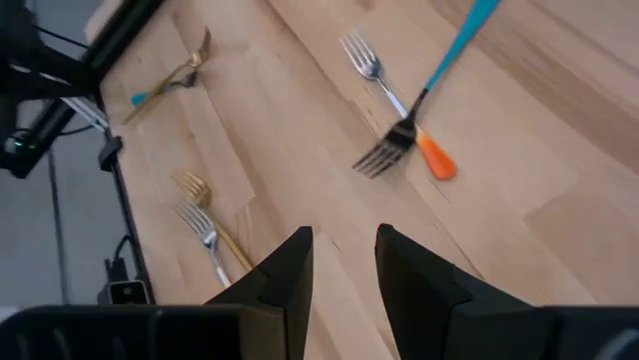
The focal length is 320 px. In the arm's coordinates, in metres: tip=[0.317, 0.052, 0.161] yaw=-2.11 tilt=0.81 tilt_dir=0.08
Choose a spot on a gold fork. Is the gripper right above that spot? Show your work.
Gold fork: at (192, 184)
Going straight down, the gripper lands at: (443, 256)
Offset right in the image ≈ -0.289 m
Offset up in the image ≈ 0.094 m
Image right, in the arm's axes = (cos(yaw), sin(yaw)) = (cos(-2.11), sin(-2.11)) = (-0.513, -0.858)
Image up, in the arm's axes = (-sin(yaw), cos(yaw)) = (0.858, -0.513)
Move = offset right × image right + offset up × image up = -0.289 × (-0.513, -0.858) + 0.094 × (0.858, -0.513) = (0.229, 0.200) m
New position = tip + move = (0.317, 0.052) + (0.229, 0.200) = (0.546, 0.252) m
Length of the move = √(0.229² + 0.200²) = 0.304 m
Lined up (within 0.02 m)? 0.304 ≥ 0.02, so no
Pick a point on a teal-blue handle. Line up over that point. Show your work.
Teal-blue handle: at (471, 24)
Going straight down, the gripper lands at: (443, 256)
Offset right in the image ≈ 0.043 m
Offset up in the image ≈ 0.190 m
Image right, in the arm's axes = (cos(yaw), sin(yaw)) = (cos(-2.11), sin(-2.11)) = (-0.513, -0.858)
Image up, in the arm's axes = (-sin(yaw), cos(yaw)) = (0.858, -0.513)
Move = offset right × image right + offset up × image up = 0.043 × (-0.513, -0.858) + 0.190 × (0.858, -0.513) = (0.141, -0.134) m
New position = tip + move = (0.317, 0.052) + (0.141, -0.134) = (0.458, -0.082) m
Length of the move = √(0.141² + (-0.134)²) = 0.195 m
Lined up already (within 0.02 m)? 0.195 ≥ 0.02, so no
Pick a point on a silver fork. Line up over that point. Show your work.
Silver fork: at (366, 63)
Going straight down, the gripper lands at: (443, 256)
Offset right in the image ≈ -0.052 m
Offset up in the image ≈ 0.186 m
Image right, in the arm's axes = (cos(yaw), sin(yaw)) = (cos(-2.11), sin(-2.11)) = (-0.513, -0.858)
Image up, in the arm's axes = (-sin(yaw), cos(yaw)) = (0.858, -0.513)
Move = offset right × image right + offset up × image up = -0.052 × (-0.513, -0.858) + 0.186 × (0.858, -0.513) = (0.186, -0.051) m
New position = tip + move = (0.317, 0.052) + (0.186, -0.051) = (0.503, 0.001) m
Length of the move = √(0.186² + (-0.051)²) = 0.193 m
Lined up already (within 0.02 m)? 0.193 ≥ 0.02, so no
